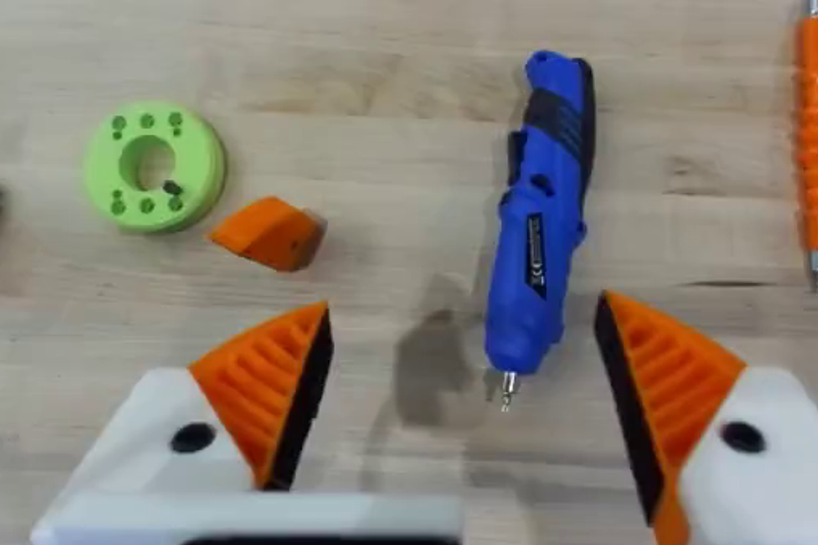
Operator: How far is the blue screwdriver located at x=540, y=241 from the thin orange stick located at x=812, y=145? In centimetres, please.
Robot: Approximately 19.6 cm.
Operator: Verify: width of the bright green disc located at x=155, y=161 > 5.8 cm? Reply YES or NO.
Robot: YES.
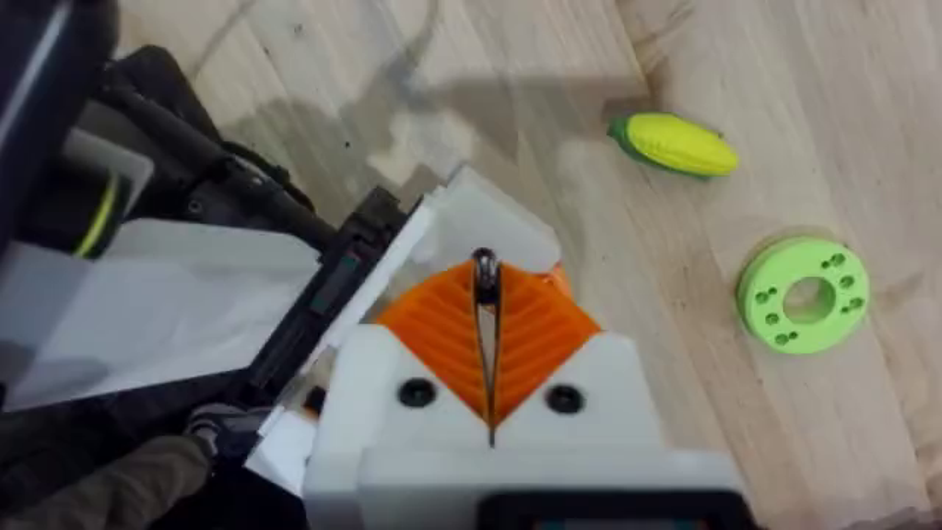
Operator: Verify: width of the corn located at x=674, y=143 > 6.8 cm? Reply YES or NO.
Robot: NO.
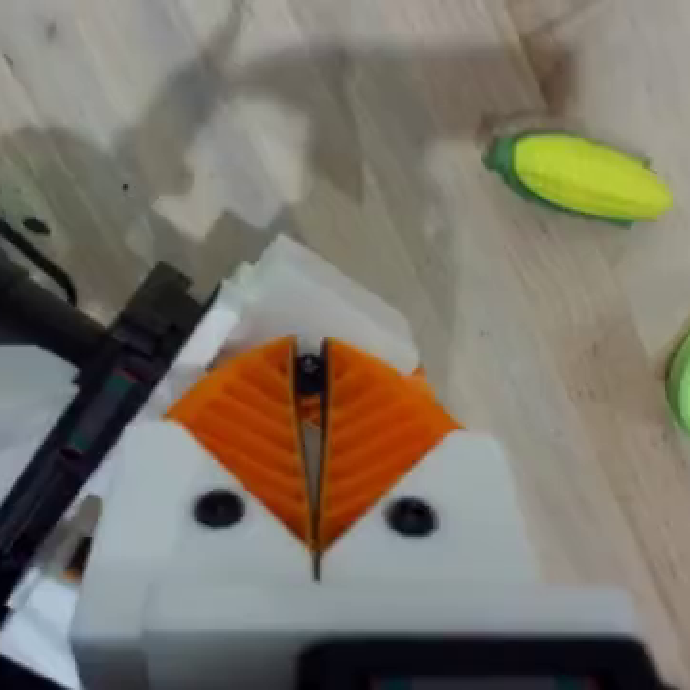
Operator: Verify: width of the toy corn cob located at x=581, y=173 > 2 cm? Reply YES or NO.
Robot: YES.
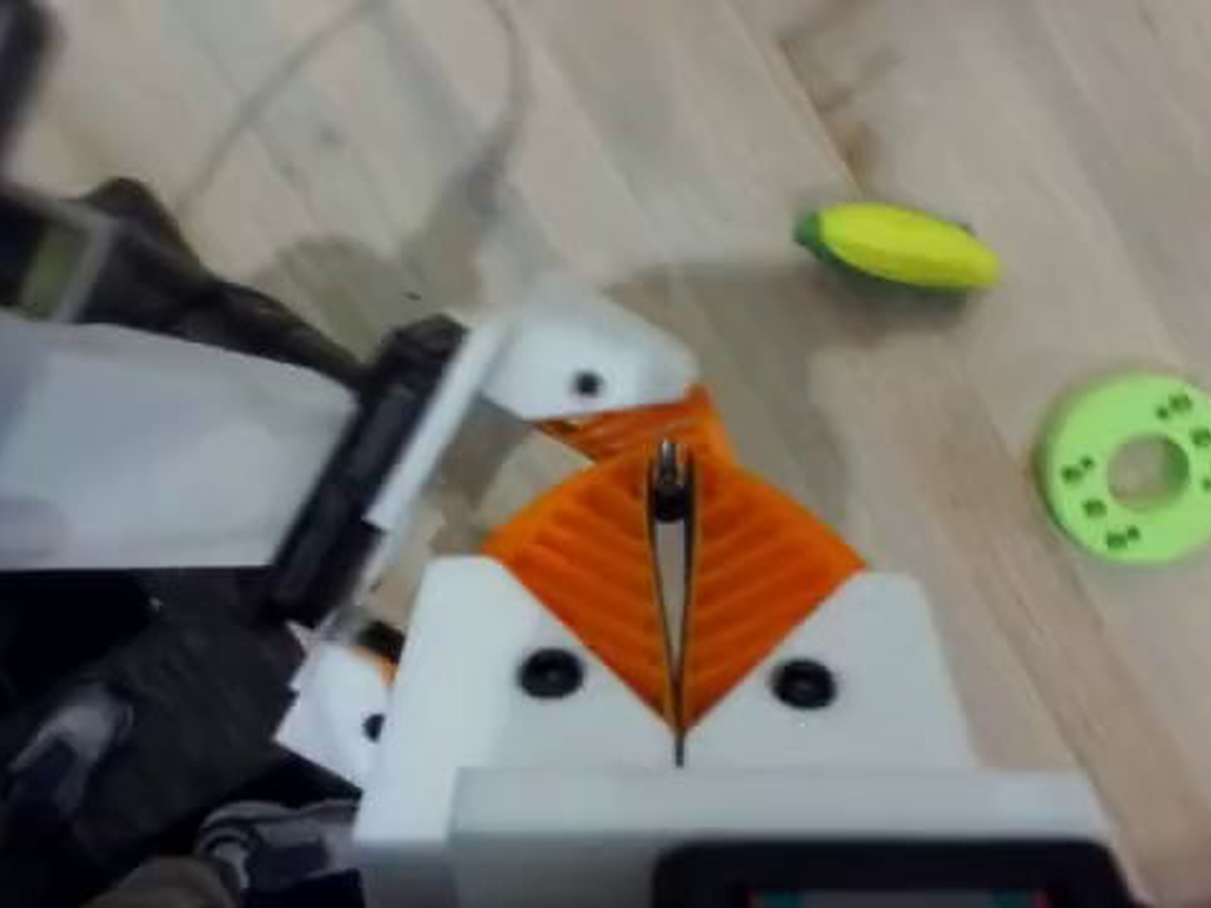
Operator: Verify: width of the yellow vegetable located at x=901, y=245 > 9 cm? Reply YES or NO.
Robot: NO.
